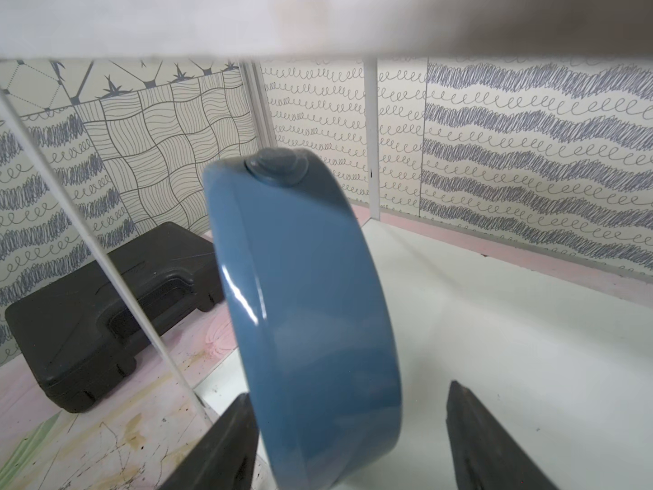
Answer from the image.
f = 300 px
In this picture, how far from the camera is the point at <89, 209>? 51.1 centimeters
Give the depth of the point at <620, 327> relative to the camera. 17.3 centimeters
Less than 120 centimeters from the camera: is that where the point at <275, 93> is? yes
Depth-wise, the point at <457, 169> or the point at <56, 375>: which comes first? the point at <56, 375>
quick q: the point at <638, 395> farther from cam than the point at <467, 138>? no
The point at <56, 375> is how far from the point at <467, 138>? 59.5 centimeters
